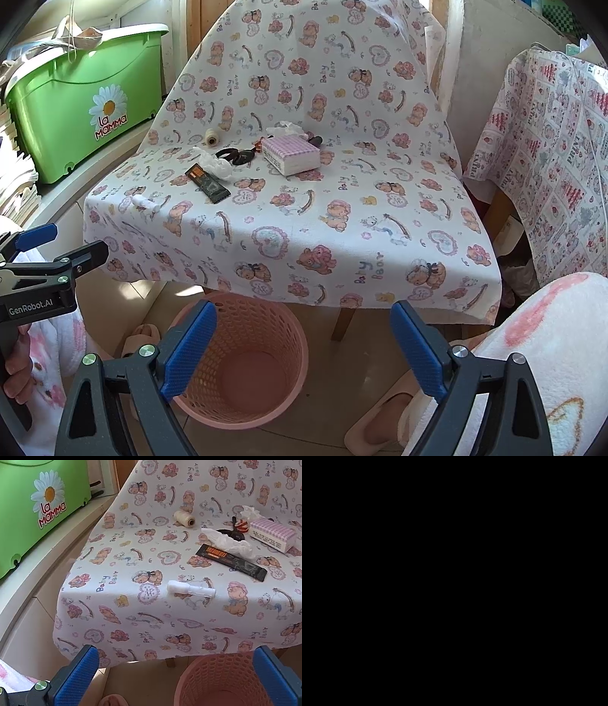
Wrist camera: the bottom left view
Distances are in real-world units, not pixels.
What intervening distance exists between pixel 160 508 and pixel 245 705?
1.860ft

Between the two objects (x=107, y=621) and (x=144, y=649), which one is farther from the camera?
(x=144, y=649)

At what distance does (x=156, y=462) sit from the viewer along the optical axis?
11.50 inches

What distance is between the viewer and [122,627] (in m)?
0.271

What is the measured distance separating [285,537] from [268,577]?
0.275 ft

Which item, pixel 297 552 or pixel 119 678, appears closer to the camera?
pixel 297 552

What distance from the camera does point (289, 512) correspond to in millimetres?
313

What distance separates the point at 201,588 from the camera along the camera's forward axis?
0.186 m

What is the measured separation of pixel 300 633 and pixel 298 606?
0.067 meters

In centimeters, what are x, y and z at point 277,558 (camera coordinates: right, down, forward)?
(18.3, -3.8, 22.1)

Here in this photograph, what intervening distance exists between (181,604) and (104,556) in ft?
0.505

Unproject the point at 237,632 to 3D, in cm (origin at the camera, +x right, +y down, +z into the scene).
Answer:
(10.7, 6.1, 20.5)

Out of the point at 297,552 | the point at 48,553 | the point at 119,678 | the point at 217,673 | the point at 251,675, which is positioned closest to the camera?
the point at 297,552

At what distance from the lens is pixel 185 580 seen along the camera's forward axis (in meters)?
0.214

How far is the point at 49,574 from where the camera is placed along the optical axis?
1.028ft

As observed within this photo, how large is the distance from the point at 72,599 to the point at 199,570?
173 millimetres

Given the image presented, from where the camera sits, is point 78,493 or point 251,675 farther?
point 78,493

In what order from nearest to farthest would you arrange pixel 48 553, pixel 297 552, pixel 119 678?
pixel 297 552
pixel 48 553
pixel 119 678

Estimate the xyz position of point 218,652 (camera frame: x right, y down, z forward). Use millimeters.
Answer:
(107, 110, 264)

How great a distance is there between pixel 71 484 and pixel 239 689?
2.348ft

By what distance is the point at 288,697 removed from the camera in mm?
51

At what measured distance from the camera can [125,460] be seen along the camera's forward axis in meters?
0.608

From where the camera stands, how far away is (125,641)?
0.975 feet
